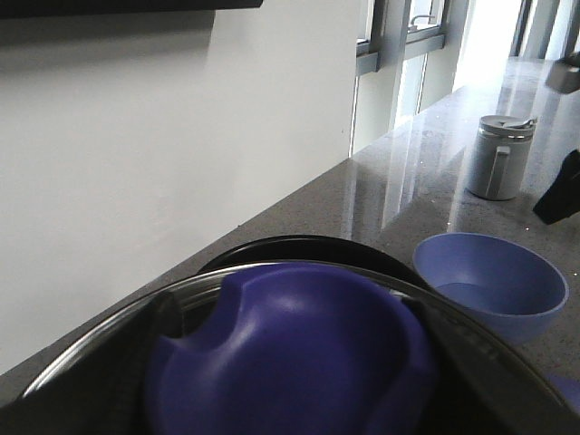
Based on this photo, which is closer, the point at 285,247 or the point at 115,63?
the point at 285,247

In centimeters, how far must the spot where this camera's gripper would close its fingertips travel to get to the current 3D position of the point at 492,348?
8.7

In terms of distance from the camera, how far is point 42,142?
1.222 feet

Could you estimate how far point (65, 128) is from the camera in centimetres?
38.6

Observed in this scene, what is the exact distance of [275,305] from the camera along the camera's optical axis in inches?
4.03

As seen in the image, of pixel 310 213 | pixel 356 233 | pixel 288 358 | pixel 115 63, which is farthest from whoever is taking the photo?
pixel 310 213

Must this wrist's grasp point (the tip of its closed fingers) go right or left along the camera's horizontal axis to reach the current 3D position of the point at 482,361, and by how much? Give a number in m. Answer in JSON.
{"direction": "right", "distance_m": 0.035}

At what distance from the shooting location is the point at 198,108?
0.513 meters

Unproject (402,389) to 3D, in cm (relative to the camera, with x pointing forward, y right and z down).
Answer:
(8.7, 2.2, 3.7)

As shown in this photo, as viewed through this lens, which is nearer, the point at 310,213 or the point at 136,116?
the point at 136,116

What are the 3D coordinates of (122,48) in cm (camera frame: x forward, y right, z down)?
(41.3, -15.4, -13.8)

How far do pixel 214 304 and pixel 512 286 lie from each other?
1.378ft

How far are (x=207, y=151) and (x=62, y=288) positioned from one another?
0.714 ft

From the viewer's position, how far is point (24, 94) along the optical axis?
35.0 centimetres

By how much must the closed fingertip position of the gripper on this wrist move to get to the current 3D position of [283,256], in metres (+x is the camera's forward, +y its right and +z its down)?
(0.262, -0.006, 0.015)

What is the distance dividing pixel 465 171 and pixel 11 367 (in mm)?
766

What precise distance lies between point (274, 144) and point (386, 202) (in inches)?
8.39

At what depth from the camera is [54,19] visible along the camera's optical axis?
35.5 cm

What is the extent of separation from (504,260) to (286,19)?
1.355ft

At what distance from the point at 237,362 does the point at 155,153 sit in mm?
415

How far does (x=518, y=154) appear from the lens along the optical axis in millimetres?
711

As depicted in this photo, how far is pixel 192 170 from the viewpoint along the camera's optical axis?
533mm

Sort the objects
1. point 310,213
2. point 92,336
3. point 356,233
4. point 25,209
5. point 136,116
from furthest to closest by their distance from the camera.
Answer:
point 310,213 → point 356,233 → point 136,116 → point 25,209 → point 92,336

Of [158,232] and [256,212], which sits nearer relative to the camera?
[158,232]

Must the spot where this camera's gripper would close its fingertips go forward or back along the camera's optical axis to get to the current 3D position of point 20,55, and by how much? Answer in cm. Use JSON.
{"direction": "forward", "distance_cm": 22.5}

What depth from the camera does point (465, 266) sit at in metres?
0.529

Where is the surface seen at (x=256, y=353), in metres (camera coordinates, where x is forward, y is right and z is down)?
(0.094, -0.007, 0.032)
